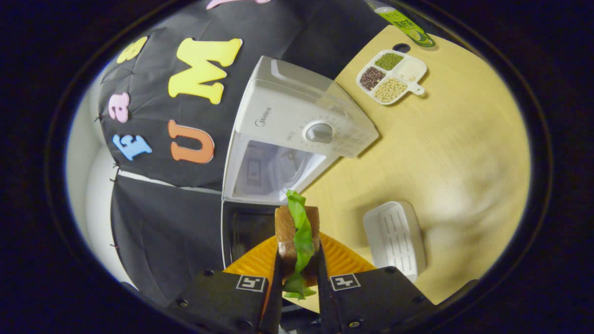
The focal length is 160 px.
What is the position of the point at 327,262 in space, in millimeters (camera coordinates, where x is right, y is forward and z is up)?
(21, 84, -72)

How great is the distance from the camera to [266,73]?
0.616ft

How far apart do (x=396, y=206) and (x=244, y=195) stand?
0.401m

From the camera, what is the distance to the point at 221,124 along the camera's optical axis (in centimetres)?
67.5

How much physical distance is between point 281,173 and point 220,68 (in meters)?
0.535

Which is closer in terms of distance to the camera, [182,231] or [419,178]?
[419,178]

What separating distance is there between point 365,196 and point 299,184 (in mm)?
208

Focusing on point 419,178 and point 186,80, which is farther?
point 186,80

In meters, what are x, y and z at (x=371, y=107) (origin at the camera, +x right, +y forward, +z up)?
(0.161, 0.288, 0.148)

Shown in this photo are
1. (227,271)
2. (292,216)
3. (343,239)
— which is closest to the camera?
(227,271)

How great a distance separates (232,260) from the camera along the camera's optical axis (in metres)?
0.307

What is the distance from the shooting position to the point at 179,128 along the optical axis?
62.5cm

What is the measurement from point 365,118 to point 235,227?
0.440 metres

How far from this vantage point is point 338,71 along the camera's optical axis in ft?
1.550

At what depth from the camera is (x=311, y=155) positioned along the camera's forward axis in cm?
39.6

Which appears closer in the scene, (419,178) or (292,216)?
(292,216)

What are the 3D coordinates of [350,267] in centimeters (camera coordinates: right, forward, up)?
(3.4, 7.4, -7.1)

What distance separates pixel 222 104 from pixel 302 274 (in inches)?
28.48

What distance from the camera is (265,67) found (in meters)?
0.210

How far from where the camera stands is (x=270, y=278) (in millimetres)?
66

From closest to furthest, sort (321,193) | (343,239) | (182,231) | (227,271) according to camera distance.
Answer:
(227,271) → (343,239) → (321,193) → (182,231)

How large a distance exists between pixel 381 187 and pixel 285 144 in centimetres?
18.8

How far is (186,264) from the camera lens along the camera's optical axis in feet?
2.571
